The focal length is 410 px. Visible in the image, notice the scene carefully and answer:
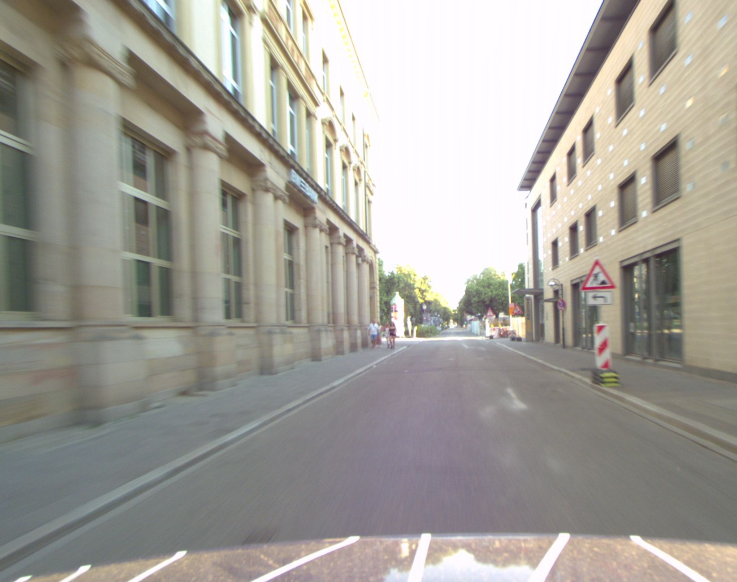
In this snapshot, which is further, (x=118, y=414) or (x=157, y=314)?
(x=157, y=314)

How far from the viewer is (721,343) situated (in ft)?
25.1

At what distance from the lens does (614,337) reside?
13.3 metres

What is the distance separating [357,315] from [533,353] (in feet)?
33.0

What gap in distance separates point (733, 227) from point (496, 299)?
63.6 m

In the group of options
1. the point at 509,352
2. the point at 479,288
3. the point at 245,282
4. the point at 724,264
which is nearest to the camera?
the point at 724,264

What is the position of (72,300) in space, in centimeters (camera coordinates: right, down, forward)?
(-451, 20, 711)

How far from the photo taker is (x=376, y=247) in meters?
30.6

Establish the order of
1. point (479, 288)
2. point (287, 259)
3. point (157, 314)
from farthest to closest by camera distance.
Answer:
point (479, 288)
point (287, 259)
point (157, 314)

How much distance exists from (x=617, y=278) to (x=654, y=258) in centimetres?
262

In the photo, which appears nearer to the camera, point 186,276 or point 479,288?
point 186,276

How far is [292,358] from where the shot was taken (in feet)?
46.0

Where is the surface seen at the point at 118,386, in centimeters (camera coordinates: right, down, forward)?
(-398, 159, 715)

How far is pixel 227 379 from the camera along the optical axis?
33.4ft

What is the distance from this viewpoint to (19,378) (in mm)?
6165

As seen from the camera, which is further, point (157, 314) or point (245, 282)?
point (245, 282)

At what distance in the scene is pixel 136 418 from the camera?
742 centimetres

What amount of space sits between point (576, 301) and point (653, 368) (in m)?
8.42

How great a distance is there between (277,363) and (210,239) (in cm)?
438

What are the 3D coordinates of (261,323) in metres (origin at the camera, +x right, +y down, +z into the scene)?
(-3.12, 1.04, 12.88)

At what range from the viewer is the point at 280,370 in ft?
42.8

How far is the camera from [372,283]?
30928mm

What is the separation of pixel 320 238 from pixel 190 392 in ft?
33.1
